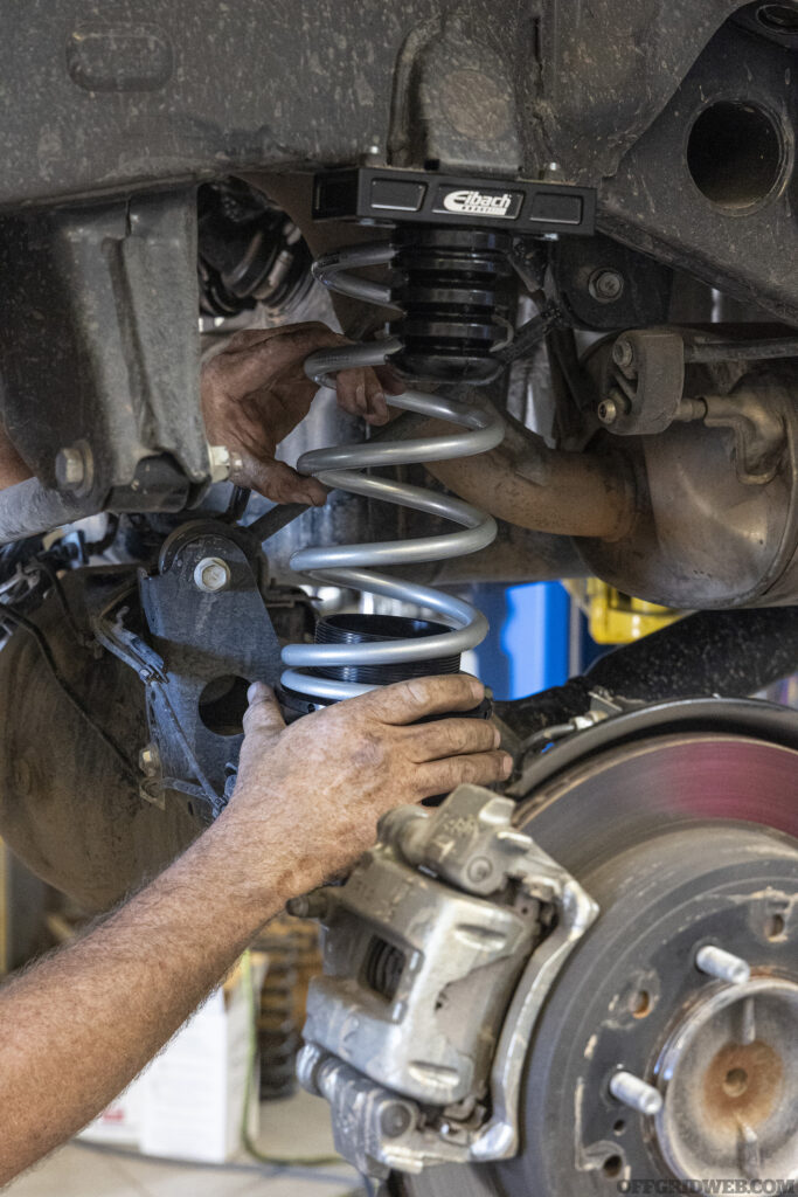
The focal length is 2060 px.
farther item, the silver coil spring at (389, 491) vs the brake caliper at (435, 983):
silver coil spring
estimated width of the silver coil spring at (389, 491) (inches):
4.8
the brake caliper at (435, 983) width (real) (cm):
14.9
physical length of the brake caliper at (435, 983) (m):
0.223
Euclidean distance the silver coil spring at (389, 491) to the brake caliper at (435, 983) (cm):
34.0
